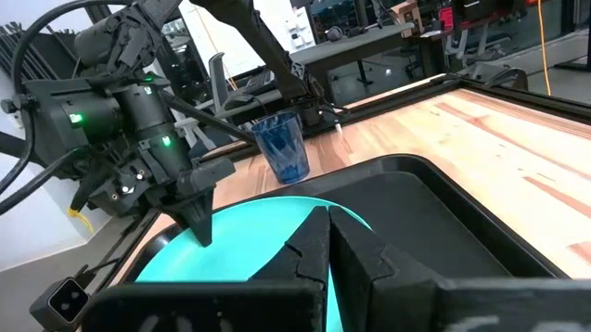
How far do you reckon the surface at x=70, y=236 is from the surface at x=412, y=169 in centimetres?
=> 316
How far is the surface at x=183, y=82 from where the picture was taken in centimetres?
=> 348
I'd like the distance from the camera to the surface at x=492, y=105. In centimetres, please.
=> 57
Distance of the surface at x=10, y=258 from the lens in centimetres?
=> 272
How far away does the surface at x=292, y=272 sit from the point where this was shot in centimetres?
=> 6
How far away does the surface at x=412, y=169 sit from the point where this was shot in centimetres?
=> 44
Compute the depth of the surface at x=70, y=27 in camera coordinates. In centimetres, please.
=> 266
